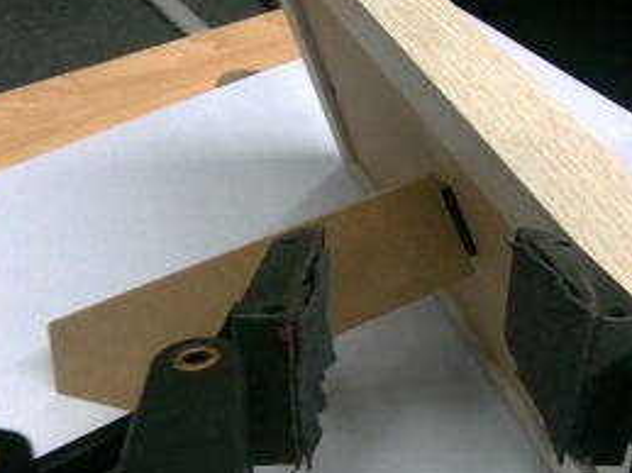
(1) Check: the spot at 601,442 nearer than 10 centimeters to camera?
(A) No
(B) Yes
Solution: B
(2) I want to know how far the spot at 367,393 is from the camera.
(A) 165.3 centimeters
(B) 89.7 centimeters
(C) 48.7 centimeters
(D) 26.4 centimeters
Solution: D
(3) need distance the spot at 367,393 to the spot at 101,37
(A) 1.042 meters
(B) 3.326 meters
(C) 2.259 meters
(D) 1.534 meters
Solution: D
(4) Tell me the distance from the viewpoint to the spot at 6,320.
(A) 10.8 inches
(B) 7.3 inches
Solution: A
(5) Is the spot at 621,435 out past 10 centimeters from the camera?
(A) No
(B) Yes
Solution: A
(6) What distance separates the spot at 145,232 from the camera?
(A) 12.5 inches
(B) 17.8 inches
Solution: A
